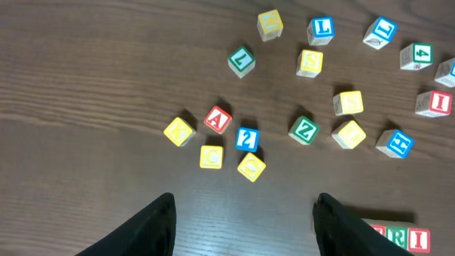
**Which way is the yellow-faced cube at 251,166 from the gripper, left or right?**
right

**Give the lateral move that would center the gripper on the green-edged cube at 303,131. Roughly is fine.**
9 centimetres to the right

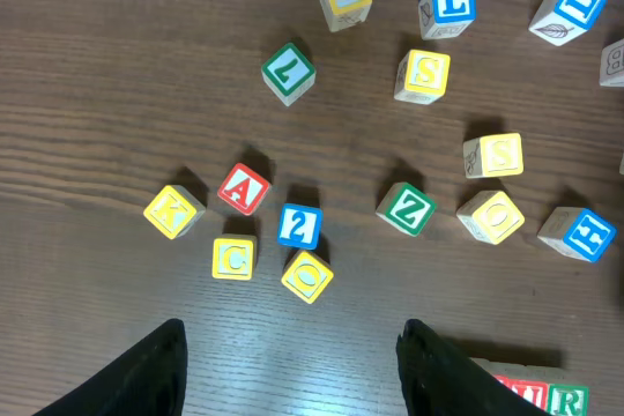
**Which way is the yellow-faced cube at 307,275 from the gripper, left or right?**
right

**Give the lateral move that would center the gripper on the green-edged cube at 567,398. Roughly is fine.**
21 centimetres to the right

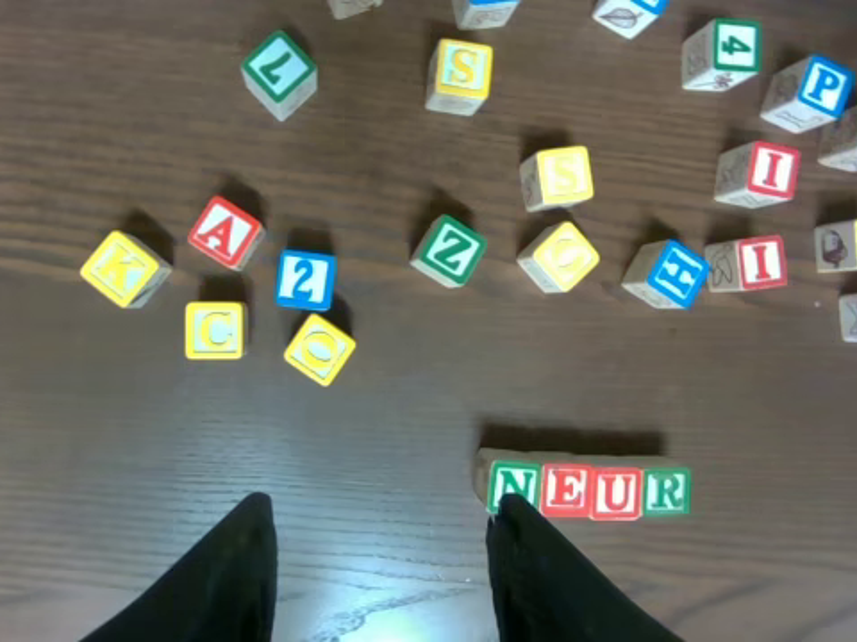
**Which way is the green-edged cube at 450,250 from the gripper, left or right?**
right

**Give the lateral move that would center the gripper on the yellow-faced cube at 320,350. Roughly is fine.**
3 centimetres to the left

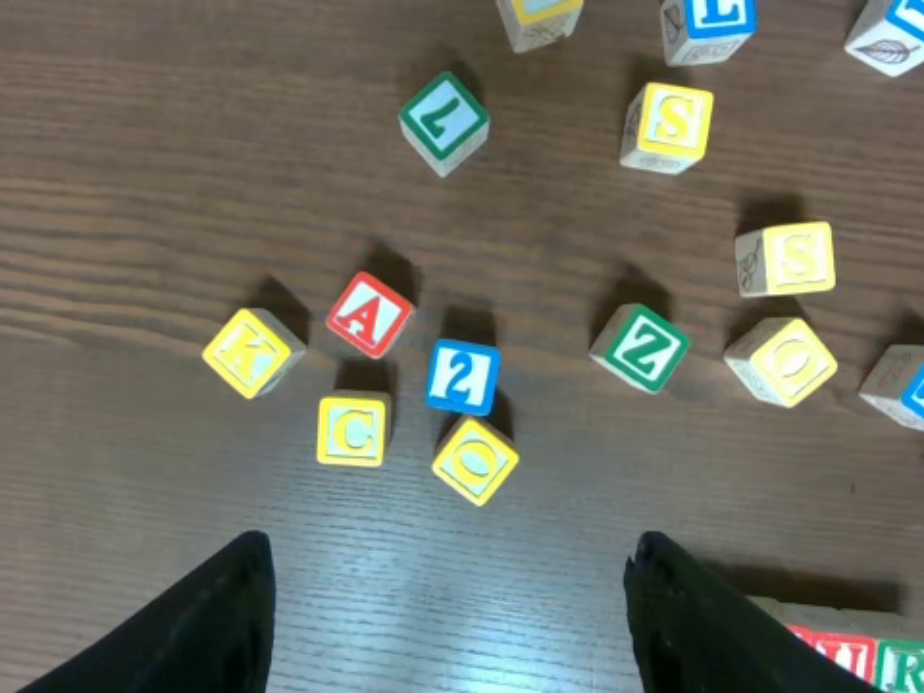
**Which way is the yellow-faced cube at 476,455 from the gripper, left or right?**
right

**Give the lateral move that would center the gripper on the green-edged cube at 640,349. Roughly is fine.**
9 centimetres to the right

